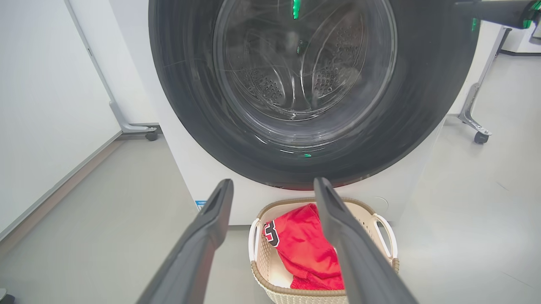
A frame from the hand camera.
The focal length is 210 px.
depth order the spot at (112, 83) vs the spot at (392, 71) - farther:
spot at (112, 83)
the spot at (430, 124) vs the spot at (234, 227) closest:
spot at (430, 124)
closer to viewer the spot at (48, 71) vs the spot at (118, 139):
spot at (48, 71)
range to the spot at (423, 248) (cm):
59
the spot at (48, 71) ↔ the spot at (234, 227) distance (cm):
86
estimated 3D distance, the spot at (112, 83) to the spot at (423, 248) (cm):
136
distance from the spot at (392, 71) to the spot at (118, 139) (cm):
116
